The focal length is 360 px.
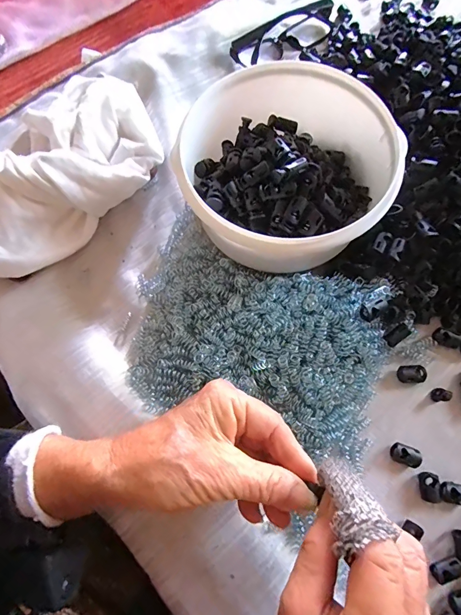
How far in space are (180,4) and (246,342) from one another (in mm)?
440

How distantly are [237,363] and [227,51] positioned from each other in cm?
34.1

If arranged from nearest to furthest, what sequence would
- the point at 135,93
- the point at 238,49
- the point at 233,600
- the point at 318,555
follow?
the point at 318,555 → the point at 233,600 → the point at 135,93 → the point at 238,49

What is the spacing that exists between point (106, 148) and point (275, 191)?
0.153 meters

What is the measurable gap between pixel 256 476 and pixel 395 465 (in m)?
0.139

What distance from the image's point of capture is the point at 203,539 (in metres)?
0.247

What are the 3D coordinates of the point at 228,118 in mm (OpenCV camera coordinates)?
(-2, -162, 310)

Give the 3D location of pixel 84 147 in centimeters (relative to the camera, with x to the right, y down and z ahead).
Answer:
(-11.8, -13.0, 29.2)

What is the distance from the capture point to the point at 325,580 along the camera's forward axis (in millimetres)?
176

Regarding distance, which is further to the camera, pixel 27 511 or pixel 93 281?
pixel 93 281

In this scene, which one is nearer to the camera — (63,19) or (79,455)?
(79,455)

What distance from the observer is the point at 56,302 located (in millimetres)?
298

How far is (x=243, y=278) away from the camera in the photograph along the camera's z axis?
299 millimetres

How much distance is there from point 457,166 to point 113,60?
14.16 inches

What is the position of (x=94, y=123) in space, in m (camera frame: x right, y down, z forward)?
(-0.112, -0.152, 0.299)

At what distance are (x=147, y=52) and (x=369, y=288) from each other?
33.9cm

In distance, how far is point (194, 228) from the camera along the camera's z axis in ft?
1.086

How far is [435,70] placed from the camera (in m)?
0.312

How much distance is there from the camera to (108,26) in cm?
42.7

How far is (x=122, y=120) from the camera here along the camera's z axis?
31.2 centimetres

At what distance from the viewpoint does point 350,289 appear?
0.291 m

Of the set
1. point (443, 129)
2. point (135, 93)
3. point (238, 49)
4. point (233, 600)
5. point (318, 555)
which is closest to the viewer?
point (318, 555)
